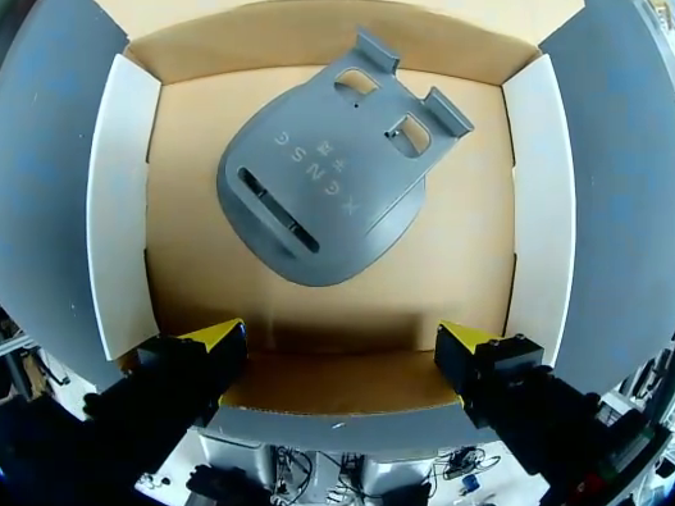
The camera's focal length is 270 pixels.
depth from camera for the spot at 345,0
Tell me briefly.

I'd say 0.057 m.

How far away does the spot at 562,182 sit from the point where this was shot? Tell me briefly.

0.073 m.

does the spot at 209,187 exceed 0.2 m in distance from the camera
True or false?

false

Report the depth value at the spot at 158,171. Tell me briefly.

Approximately 0.105 m.

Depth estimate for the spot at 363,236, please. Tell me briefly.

It's about 0.086 m away.

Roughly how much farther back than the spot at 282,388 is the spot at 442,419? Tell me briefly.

Approximately 0.035 m.

